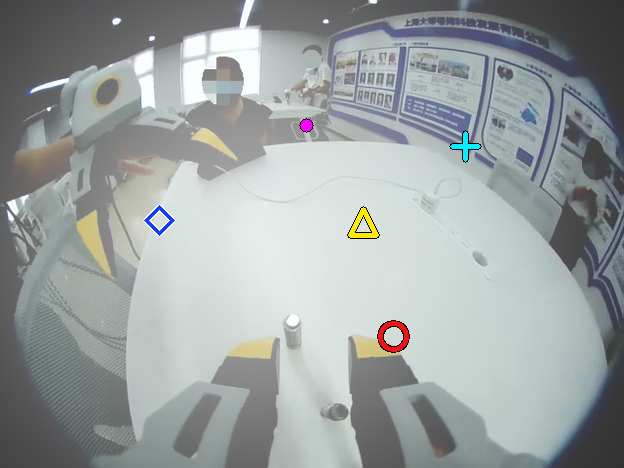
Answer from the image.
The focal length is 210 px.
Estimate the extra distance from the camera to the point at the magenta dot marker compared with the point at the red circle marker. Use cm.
Looks like 173.0 cm.
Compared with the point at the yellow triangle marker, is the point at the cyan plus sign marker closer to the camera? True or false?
False.
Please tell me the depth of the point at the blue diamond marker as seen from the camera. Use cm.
Roughly 34.0 cm.
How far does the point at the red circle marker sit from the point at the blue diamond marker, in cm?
Close to 46.4 cm.
